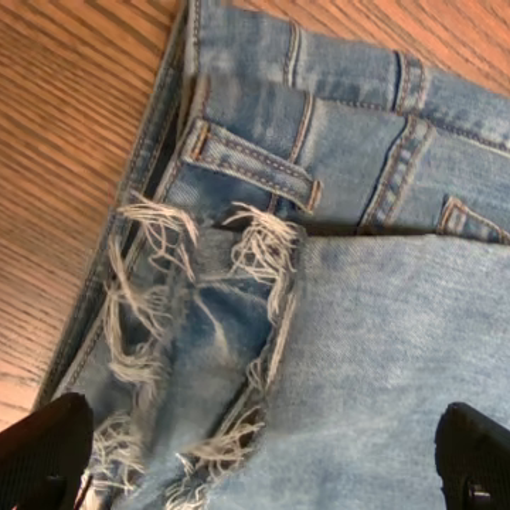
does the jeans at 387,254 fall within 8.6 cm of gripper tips No
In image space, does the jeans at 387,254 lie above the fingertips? Yes
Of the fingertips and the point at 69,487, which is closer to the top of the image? The fingertips
